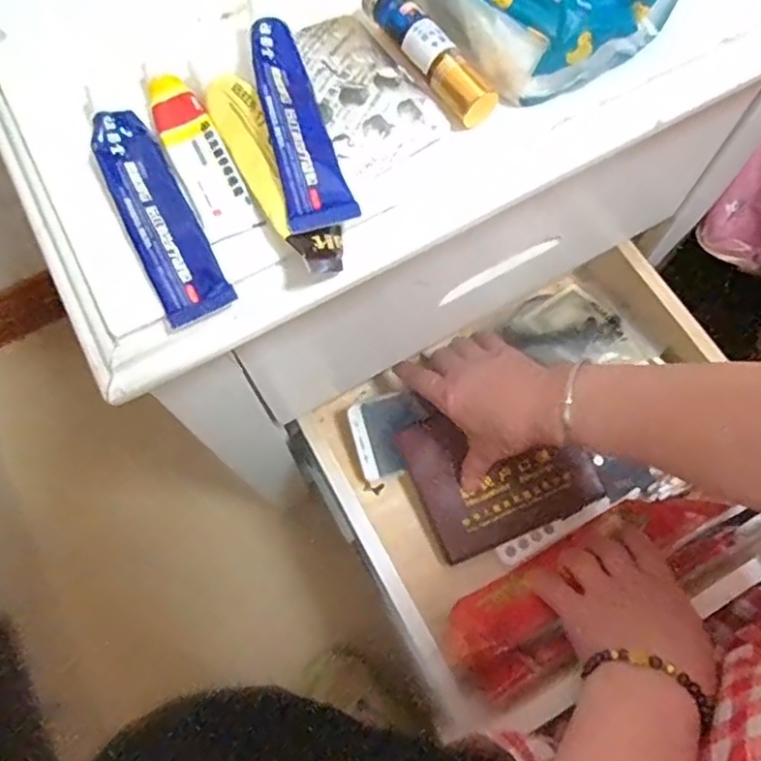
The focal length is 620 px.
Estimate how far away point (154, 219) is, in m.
0.249
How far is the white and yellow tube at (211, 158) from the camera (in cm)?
26.8
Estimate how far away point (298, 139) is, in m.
0.257
